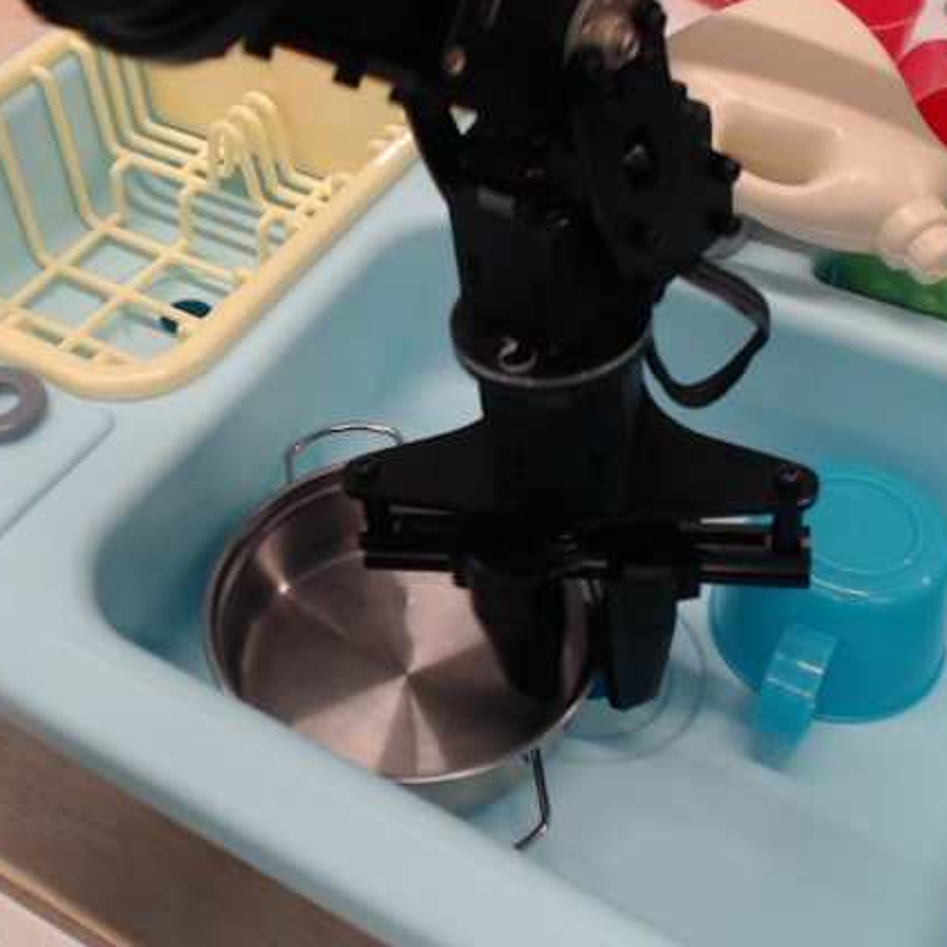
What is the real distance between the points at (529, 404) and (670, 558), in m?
0.053
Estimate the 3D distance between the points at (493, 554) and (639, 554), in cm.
3.2
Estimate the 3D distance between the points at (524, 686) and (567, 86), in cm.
16.6
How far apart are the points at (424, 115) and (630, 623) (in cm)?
12.5
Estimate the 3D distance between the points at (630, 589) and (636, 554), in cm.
0.8
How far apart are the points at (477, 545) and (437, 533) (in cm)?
1.3
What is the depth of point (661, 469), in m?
0.294
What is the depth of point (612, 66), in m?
0.213
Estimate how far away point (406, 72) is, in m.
0.187
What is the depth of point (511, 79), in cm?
20.1
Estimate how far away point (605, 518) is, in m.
0.287
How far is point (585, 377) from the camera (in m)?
0.253
